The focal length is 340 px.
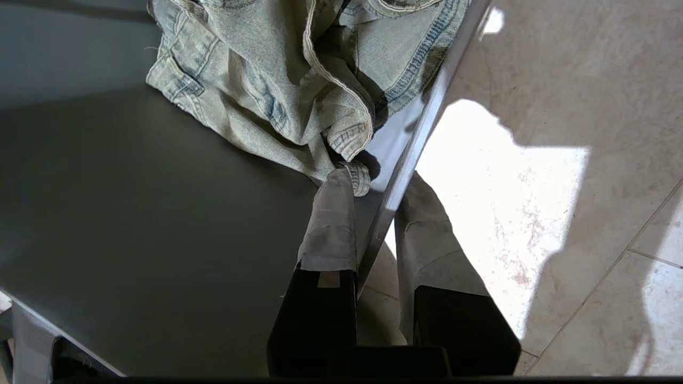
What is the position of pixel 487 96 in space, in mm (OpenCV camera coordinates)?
(160, -107, 374)

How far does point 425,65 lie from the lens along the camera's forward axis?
30.2 cm

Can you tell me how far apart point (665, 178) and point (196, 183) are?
46.8cm

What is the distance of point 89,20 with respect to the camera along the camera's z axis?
30.6 cm

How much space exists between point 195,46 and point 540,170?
39.1 cm

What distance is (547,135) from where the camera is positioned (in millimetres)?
371

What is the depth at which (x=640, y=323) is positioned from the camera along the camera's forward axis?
42.8cm

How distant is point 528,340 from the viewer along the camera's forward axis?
48.4 centimetres

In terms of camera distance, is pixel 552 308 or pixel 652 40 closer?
pixel 652 40

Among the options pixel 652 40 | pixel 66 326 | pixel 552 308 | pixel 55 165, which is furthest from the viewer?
pixel 552 308

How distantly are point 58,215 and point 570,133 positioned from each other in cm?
45.8

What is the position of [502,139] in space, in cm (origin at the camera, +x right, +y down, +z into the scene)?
(18.3, -6.2, 38.9)

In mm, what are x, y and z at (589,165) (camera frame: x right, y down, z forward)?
(271, -31, 371)

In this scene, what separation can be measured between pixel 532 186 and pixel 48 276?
0.442 metres

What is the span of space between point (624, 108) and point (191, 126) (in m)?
0.440

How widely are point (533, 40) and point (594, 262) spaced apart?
274mm

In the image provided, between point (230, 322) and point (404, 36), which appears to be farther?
point (404, 36)

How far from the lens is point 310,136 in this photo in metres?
0.333

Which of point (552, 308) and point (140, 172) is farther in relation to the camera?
point (552, 308)

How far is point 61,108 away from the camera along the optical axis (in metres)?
0.298

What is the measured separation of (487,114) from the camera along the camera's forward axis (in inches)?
15.05

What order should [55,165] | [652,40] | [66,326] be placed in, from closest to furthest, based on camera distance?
[66,326], [55,165], [652,40]

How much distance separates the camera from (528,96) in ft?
1.187
